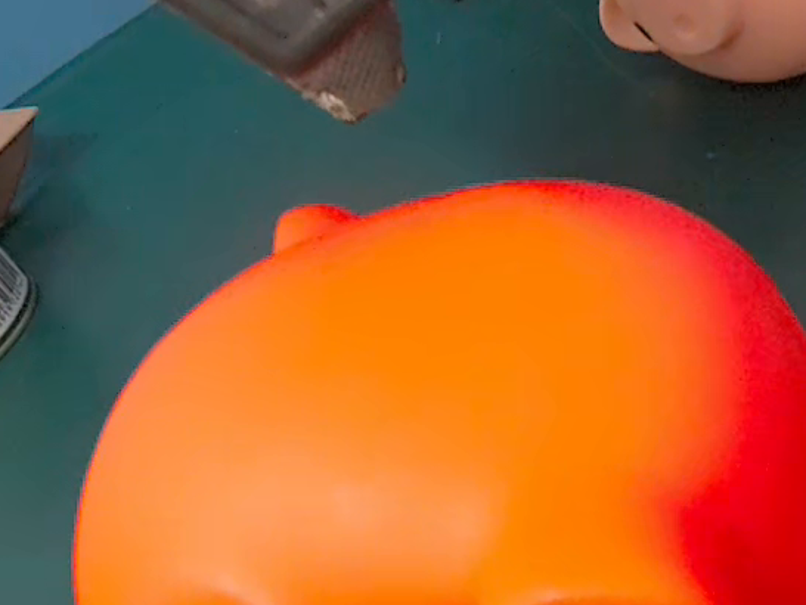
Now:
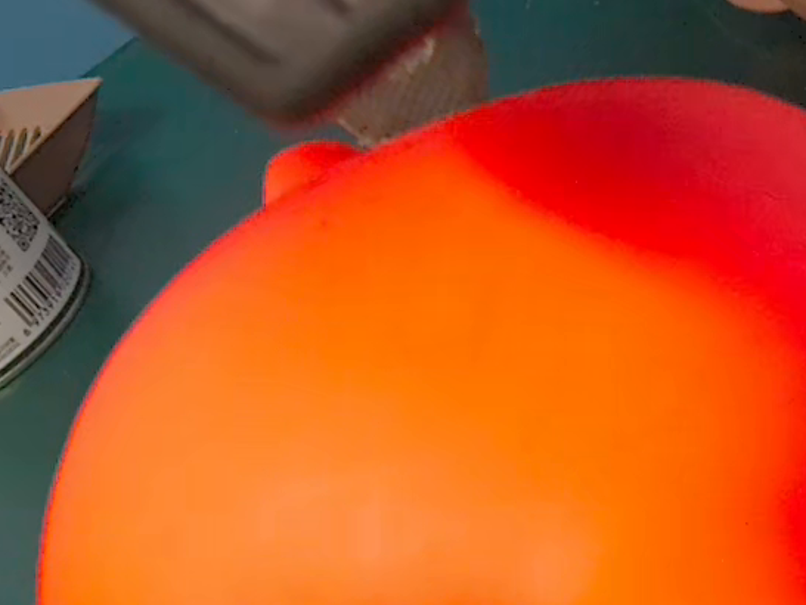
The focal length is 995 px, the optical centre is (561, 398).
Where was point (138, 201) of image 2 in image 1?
[77, 222]
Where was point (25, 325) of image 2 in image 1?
out of view
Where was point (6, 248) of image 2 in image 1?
out of view
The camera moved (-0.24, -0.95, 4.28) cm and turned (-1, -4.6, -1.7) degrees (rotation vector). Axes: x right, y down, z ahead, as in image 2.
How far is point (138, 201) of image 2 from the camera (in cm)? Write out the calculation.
In image 1: (77, 222)
Lens distortion: small, but non-square pixels can throw off triangulation
Estimated depth ≈ 39.0 cm
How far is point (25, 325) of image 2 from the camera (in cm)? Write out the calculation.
In image 1: out of view, so can't triangulate
Estimated depth ≈ 32.3 cm
